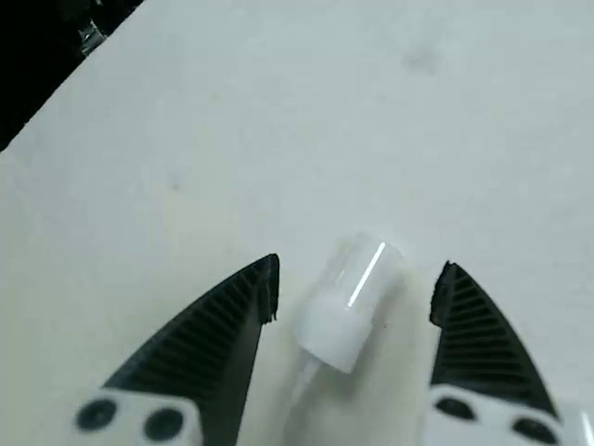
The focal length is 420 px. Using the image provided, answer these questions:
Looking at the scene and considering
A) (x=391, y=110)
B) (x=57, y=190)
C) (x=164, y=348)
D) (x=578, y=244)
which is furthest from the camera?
(x=57, y=190)

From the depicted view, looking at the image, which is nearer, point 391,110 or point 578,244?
point 578,244

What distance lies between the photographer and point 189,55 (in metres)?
0.249

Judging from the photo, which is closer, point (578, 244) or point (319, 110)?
point (578, 244)

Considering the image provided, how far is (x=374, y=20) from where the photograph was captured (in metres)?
0.208

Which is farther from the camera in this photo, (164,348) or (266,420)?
(266,420)

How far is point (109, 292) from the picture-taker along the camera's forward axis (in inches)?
8.45

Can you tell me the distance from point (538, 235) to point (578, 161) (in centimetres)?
3.2

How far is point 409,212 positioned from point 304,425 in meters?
0.092

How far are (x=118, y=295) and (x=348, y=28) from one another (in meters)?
0.178

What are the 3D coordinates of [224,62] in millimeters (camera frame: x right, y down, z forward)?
(-45, -90, 236)

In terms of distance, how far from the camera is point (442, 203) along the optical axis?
0.167m

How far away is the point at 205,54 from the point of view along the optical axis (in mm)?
245

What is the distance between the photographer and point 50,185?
0.841 ft

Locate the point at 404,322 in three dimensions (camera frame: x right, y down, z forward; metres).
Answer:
(0.038, 0.038, 0.161)

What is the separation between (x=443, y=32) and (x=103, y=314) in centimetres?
21.3

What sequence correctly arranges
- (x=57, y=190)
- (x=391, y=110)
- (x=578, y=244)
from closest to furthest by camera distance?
(x=578, y=244) → (x=391, y=110) → (x=57, y=190)

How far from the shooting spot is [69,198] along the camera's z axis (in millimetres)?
247

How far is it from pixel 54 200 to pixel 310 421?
198 millimetres

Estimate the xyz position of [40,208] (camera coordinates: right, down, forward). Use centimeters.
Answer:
(-15.9, -0.9, 25.3)

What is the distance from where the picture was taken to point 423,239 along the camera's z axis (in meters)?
0.165

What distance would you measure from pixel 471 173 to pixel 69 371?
20.8 centimetres

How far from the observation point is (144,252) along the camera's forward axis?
215mm
